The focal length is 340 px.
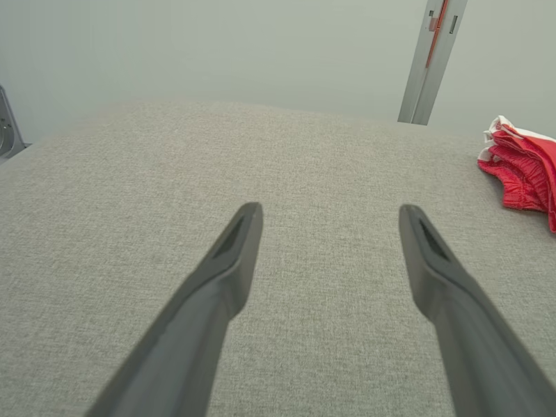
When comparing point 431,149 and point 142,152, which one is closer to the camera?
point 142,152

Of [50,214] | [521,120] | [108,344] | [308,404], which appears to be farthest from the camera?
[521,120]

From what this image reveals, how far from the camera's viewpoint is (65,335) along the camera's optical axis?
0.671ft

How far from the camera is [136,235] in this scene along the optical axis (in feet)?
0.863

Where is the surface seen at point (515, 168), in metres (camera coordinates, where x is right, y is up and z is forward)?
(0.237, 0.039, 0.307)

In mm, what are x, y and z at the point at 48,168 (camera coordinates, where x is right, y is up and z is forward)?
(-217, 39, 343)

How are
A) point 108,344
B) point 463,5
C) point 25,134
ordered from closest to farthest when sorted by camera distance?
point 108,344, point 463,5, point 25,134

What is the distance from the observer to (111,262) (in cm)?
24.4

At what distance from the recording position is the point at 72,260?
0.804 feet

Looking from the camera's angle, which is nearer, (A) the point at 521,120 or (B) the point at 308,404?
(B) the point at 308,404

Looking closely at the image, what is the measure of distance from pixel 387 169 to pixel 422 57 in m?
0.499

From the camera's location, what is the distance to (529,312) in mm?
214

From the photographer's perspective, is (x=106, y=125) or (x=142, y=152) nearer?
(x=142, y=152)

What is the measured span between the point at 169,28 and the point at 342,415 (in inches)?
31.61

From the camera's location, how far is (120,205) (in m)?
0.290

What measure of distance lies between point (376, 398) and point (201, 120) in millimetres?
362

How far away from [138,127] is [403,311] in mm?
356

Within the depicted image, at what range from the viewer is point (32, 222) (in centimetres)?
27.5

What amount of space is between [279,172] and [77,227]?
172mm

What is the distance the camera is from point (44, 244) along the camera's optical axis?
25.6 cm

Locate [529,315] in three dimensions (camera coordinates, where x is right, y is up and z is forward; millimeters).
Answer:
(172, -74, 212)

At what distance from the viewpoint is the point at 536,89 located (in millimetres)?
693

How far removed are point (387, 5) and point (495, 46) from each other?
0.837ft
